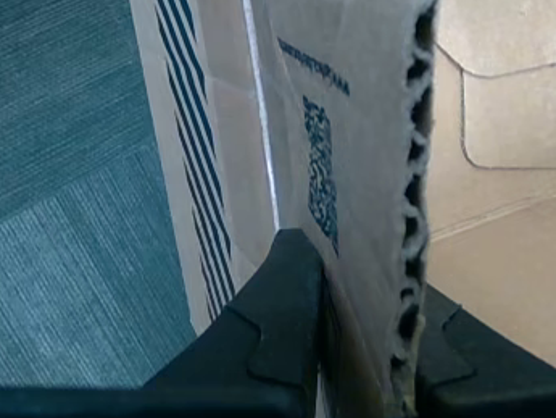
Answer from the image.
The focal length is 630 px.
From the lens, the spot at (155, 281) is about 12.5 in away.
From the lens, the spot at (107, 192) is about 11.8 in away.
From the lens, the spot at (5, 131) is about 10.9 in away.
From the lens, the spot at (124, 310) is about 12.3 in away.
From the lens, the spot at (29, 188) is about 11.2 in away.
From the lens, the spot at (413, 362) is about 2.5 in away.
